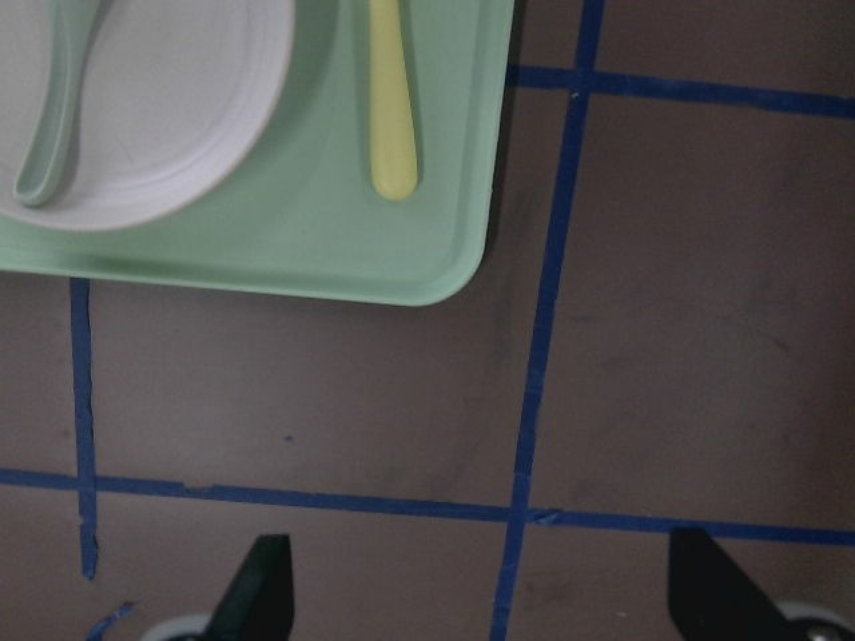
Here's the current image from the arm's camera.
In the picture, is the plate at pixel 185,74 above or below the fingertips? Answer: Above.
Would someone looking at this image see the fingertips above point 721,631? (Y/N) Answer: Y.
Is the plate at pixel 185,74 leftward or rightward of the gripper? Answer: left
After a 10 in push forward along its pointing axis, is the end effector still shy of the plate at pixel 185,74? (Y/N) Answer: N.
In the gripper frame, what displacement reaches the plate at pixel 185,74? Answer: Left by 5.0 in, up by 6.3 in and forward by 5.7 in.
